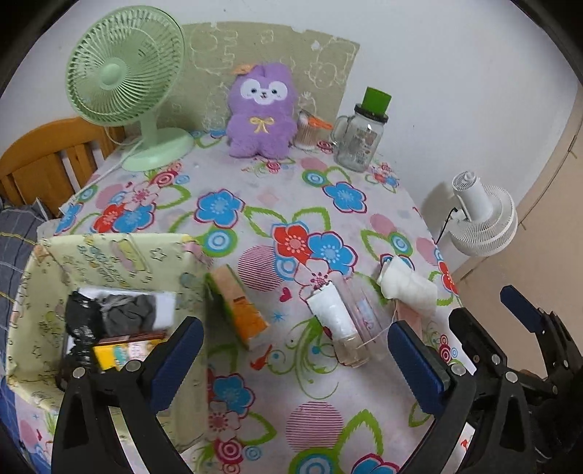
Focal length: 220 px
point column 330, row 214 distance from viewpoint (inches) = 13.7
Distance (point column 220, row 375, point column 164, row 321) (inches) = 3.1
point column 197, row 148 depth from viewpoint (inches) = 16.0
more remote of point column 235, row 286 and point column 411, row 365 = point column 235, row 286
